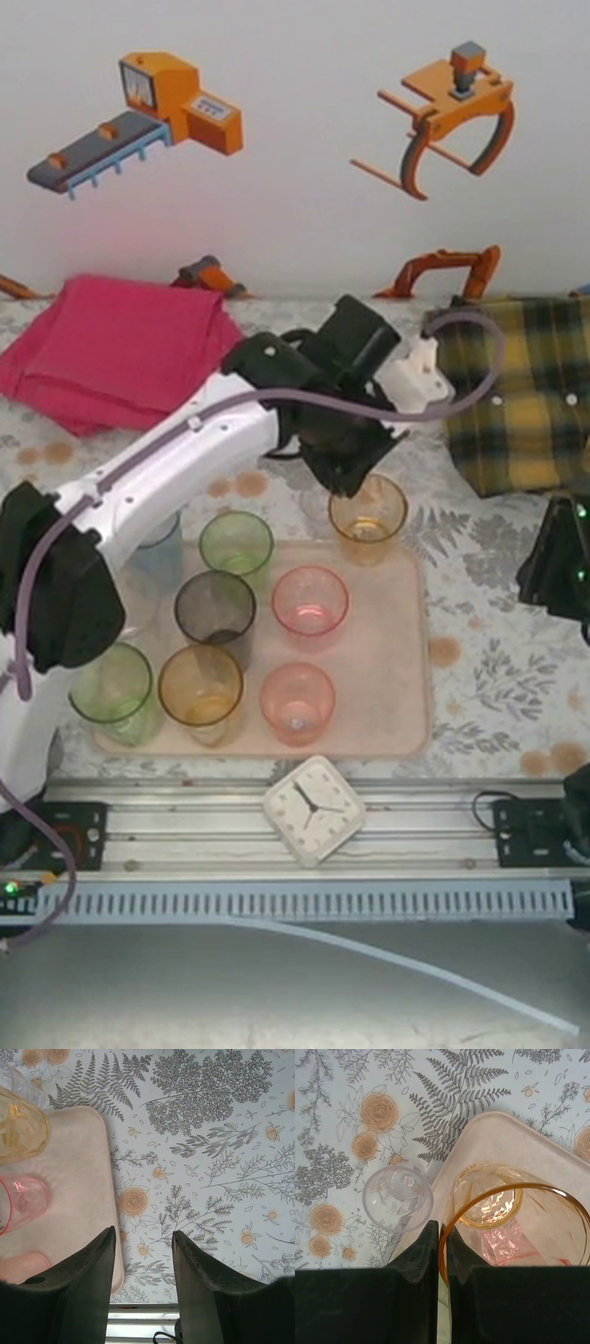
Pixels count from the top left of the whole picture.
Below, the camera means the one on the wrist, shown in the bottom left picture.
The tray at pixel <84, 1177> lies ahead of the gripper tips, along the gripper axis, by eighteen centimetres.
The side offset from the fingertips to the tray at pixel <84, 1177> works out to nine centimetres left.
